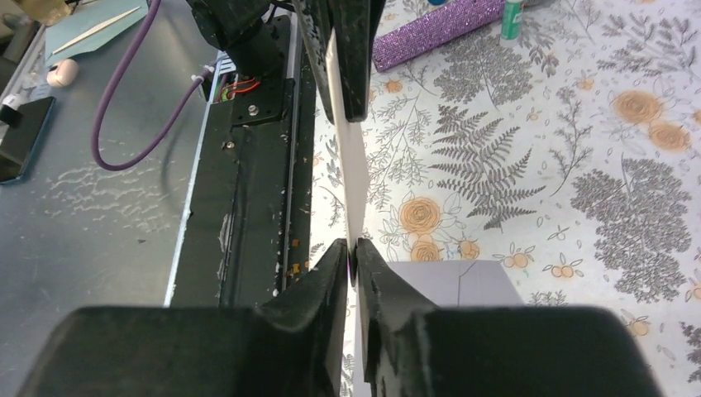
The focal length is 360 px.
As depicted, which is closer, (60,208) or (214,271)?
(214,271)

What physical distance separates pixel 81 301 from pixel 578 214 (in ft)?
1.733

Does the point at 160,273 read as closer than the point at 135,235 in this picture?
Yes

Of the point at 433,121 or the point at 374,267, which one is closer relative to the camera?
the point at 374,267

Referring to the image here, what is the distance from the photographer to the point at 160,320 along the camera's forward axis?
0.033 metres

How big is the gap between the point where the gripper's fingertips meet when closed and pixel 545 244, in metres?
0.235

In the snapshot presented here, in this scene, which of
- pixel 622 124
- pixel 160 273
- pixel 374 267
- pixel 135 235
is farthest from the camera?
pixel 135 235

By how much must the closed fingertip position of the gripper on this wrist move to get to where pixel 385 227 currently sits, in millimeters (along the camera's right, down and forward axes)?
(32, 7, 207)

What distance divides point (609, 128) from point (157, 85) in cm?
60.2

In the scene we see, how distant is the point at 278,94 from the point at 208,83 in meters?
0.137

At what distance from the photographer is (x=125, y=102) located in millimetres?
552

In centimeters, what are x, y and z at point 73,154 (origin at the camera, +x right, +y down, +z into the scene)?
(-41.8, -7.2, 52.6)

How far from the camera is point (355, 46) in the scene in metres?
0.101

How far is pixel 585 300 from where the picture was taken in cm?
28.5

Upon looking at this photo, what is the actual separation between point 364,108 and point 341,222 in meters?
0.259

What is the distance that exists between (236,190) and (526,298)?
321 millimetres

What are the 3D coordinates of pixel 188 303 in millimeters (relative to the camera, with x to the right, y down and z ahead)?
(-171, 104, 368)

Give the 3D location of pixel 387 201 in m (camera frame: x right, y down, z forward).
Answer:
(0.034, -0.001, 0.368)

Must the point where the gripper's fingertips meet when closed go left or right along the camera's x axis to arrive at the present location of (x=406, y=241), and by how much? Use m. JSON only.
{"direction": "right", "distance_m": 0.051}

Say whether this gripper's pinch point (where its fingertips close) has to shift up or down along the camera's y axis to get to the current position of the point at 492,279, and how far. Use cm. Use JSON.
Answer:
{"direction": "down", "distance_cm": 4.9}

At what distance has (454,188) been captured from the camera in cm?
35.6

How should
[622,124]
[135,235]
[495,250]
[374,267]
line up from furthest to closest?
[135,235] > [622,124] > [495,250] > [374,267]

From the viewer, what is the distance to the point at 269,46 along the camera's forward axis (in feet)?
1.517

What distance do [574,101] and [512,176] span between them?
0.360 ft

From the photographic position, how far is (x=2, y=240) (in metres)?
0.481

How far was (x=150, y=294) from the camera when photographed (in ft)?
1.264

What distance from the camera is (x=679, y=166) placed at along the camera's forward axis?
1.026 feet
